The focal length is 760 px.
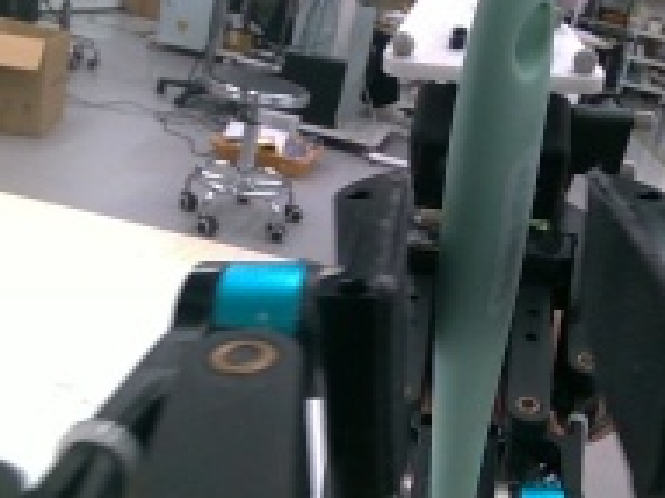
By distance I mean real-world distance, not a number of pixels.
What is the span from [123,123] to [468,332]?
3272 mm

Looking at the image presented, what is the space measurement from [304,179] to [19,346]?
2.54m

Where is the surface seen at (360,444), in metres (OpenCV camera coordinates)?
(0.003, 0.021, 0.083)

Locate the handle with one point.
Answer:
(489,217)

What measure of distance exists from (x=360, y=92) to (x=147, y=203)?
1602 millimetres

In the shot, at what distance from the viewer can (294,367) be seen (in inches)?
2.78

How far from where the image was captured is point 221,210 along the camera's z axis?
247.8 cm

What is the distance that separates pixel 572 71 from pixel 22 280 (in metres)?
0.45

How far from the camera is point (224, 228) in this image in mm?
2365

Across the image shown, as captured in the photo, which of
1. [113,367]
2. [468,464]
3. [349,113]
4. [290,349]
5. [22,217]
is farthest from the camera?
[349,113]

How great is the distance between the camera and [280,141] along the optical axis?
9.562 feet

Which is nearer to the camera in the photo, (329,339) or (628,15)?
(329,339)

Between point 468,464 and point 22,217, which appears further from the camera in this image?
point 22,217

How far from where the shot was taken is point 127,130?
123.25 inches

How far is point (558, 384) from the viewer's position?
0.18m

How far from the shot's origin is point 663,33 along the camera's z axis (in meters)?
4.27

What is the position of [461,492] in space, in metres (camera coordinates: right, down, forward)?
(0.023, 0.043, 0.134)

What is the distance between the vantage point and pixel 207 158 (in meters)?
2.97
